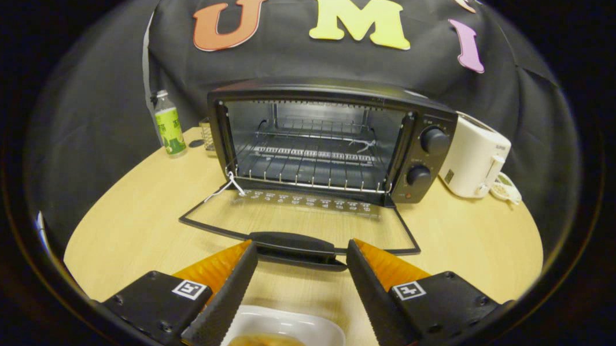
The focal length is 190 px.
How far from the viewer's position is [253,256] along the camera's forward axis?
12.6 cm

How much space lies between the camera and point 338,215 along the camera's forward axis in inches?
10.81

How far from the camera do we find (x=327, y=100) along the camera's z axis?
0.195 m

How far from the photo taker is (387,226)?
0.252 m

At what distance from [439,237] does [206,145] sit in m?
0.529

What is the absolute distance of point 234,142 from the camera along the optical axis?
0.283 meters

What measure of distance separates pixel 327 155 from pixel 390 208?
6.38 inches

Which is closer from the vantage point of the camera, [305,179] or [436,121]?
[436,121]

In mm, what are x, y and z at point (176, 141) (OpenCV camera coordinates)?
(-340, -92, 387)

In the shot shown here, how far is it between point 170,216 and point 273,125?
13.26 inches

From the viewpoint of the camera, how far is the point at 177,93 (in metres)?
0.539

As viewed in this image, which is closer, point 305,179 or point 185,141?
point 305,179

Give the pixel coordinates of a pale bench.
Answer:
(132, 237)

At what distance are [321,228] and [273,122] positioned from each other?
0.324m

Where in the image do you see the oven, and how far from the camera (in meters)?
(328, 139), 0.415 meters

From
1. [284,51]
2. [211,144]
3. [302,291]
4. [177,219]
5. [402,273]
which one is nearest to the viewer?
[402,273]

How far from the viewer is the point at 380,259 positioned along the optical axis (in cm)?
10.5

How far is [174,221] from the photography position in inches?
9.32

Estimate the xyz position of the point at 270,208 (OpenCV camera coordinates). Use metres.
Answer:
(-0.058, 0.064, 0.285)
